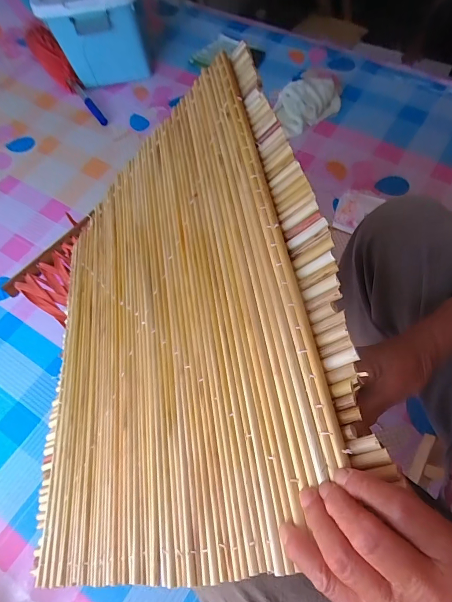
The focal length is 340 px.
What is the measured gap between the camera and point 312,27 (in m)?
1.69

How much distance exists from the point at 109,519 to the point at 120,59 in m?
1.23

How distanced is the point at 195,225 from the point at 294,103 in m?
0.82

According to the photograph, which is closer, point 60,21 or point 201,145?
point 201,145

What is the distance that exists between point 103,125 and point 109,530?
1105 millimetres

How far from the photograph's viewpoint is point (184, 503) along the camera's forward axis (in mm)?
265

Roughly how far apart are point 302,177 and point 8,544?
0.80 metres

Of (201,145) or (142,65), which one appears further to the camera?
(142,65)

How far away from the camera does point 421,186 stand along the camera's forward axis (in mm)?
894

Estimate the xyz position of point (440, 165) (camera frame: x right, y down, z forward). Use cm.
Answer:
(56.6, -35.0, 89.1)

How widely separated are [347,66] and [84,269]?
3.124 feet

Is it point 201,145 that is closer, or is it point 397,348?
point 397,348

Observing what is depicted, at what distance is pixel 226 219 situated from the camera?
34.2 centimetres

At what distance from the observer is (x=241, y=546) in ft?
0.73

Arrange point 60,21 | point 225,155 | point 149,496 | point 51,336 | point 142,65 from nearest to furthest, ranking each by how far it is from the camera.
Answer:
point 149,496 → point 225,155 → point 51,336 → point 60,21 → point 142,65

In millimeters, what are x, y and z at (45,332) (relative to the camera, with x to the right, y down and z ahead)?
(-414, 81, 817)

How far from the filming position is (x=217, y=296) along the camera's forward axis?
0.32 m

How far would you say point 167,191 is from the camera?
0.43m

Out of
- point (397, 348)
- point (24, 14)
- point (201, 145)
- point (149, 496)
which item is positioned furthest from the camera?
point (24, 14)

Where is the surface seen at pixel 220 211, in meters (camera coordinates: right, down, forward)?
(-0.003, -0.086, 0.352)

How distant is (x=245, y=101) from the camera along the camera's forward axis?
374 millimetres

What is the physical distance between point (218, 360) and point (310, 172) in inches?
31.14

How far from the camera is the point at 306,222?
0.28m
